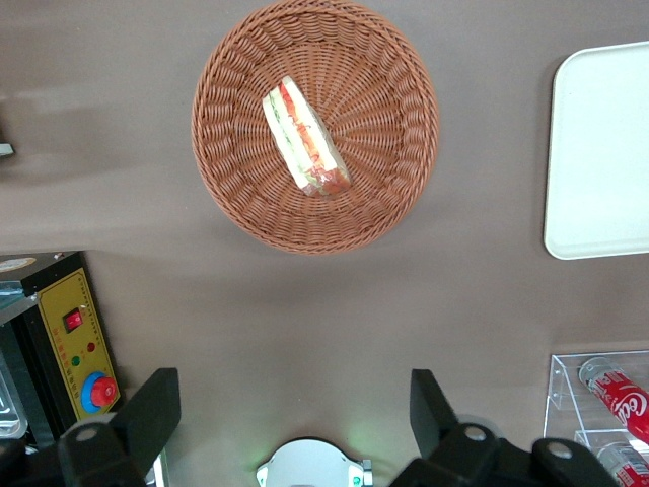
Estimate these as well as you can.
Operator: Find the distance between the spot at pixel (94,366) and the camera. I need it in centimetres.
Robot: 59 cm
Operator: Depth comparison between the spot at pixel (560,408) and the spot at pixel (575,170): which is farther?
Robot: the spot at pixel (560,408)
Operator: Compute the norm of the vector from the spot at pixel (560,408) to the spot at pixel (491,178). I need it in centimetres.
Robot: 40 cm
